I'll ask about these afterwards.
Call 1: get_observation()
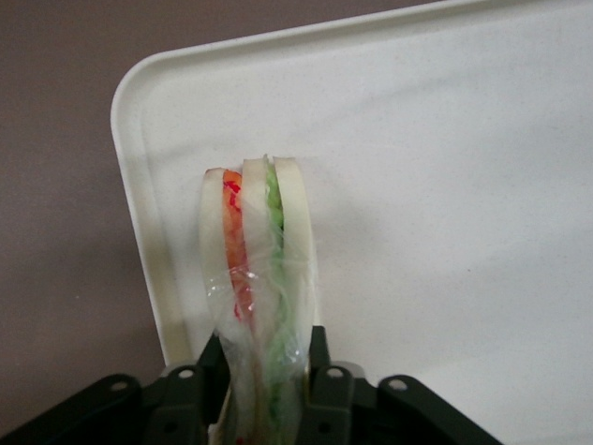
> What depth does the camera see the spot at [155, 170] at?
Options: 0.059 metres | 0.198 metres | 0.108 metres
0.198 metres
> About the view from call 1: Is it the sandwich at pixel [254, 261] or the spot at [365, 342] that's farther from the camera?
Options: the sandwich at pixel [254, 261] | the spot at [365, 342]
the spot at [365, 342]
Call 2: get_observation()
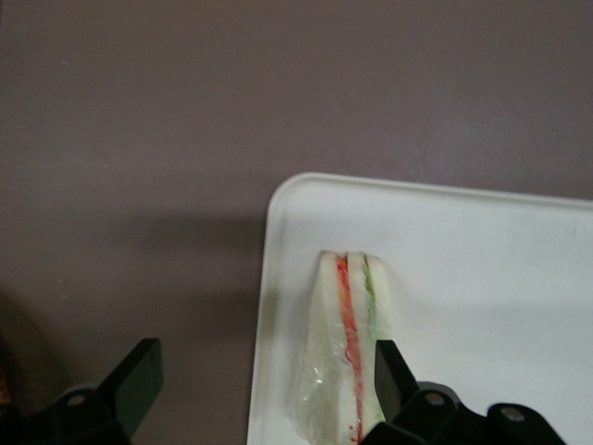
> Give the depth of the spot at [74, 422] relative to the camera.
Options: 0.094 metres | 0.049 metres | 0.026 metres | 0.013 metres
0.094 metres
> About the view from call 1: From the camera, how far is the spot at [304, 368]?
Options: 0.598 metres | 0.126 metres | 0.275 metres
0.126 metres
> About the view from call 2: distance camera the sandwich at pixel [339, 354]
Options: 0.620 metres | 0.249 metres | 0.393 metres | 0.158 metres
0.249 metres
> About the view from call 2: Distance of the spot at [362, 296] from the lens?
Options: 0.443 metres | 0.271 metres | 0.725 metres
0.271 metres
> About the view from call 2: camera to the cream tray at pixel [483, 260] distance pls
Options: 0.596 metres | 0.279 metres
0.279 metres
